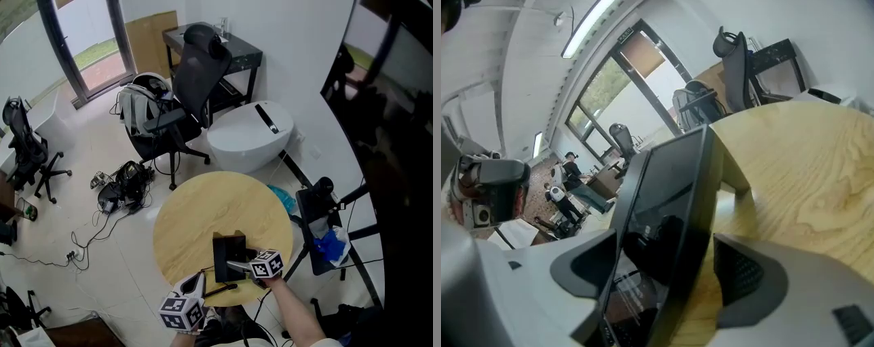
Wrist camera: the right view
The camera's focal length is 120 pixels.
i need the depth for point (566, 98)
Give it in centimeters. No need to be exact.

227 centimeters.

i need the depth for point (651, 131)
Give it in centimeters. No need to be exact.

270 centimeters.

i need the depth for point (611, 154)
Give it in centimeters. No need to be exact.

340 centimeters.

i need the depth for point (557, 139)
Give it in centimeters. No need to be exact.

317 centimeters.

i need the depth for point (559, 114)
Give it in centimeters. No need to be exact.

254 centimeters.

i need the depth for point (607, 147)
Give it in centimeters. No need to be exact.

328 centimeters.

